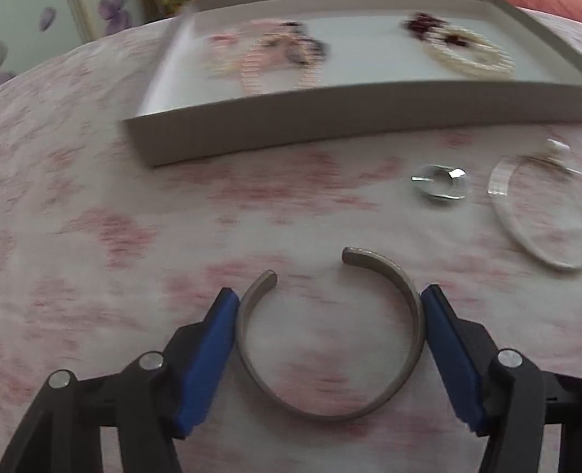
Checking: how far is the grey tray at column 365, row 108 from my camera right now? 155 millimetres
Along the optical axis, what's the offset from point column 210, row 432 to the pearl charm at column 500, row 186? 42 millimetres
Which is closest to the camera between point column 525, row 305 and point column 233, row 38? Point column 525, row 305
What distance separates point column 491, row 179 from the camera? 149 millimetres
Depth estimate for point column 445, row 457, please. 88 millimetres
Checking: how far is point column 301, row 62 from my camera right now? 218 millimetres
